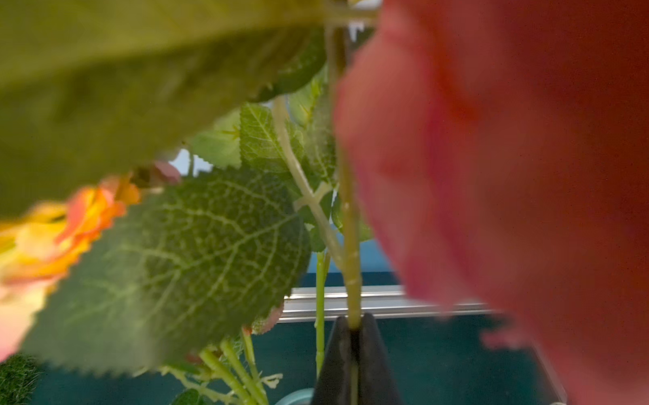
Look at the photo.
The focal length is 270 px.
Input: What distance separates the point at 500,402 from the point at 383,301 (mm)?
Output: 204
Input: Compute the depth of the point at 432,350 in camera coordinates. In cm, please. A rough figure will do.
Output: 42
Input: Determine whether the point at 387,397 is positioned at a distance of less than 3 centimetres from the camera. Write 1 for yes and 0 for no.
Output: 0
